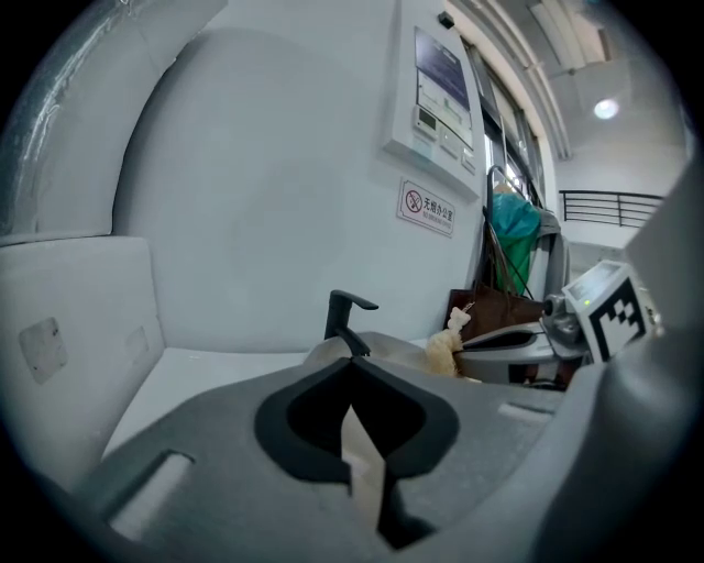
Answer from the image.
camera-to-pan at <325, 353> distance:
27.1 centimetres.
viewer distance to the spot at pixel <316, 338>:
39.2 centimetres.
the spot at pixel <359, 352> z distance from camera:
22.7 centimetres.
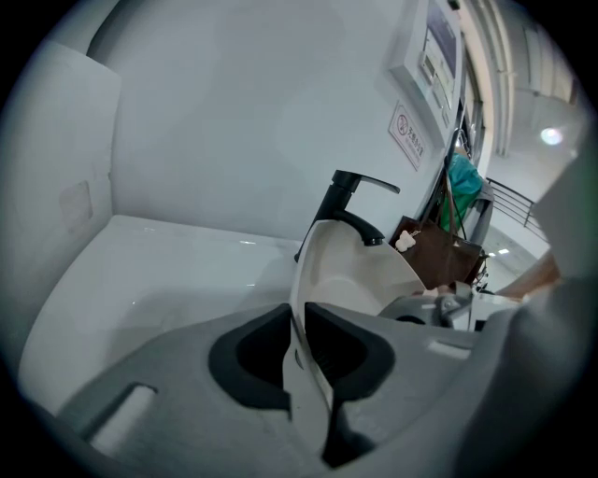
camera-to-white wall at <234, 113> distance:
17.4 centimetres.
viewer distance to the spot at pixel <285, 254>:
27.4 centimetres.
the spot at pixel <334, 147> z distance from camera:
27.3 centimetres.
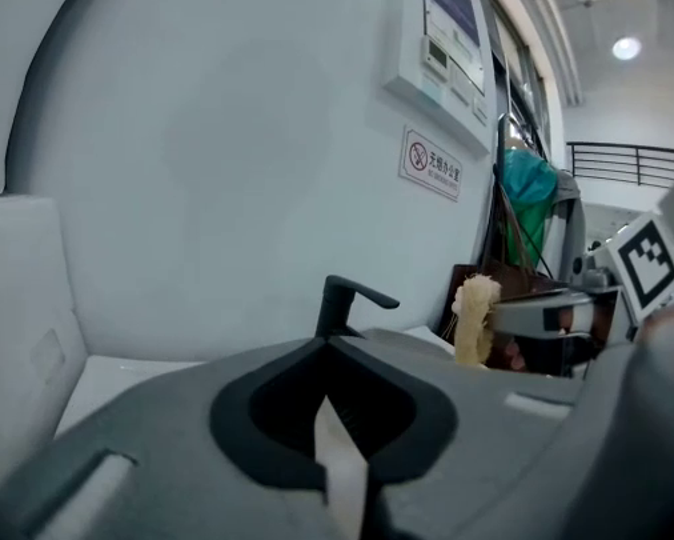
camera-to-scrubber at <477, 318> distance:
17.2 centimetres.
viewer distance to the handle at <346, 303>:
26.1 centimetres.
the spot at pixel <225, 64> z distance from camera:
17.4 centimetres.
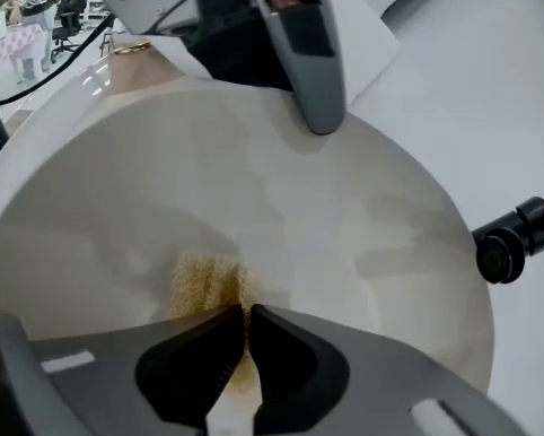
camera-to-spot at pixel <275, 288> distance:
13.4 centimetres.
viewer distance to the pan at <365, 220>:
14.7 centimetres.
the spot at pixel <351, 241> z distance from camera:
15.1 centimetres.
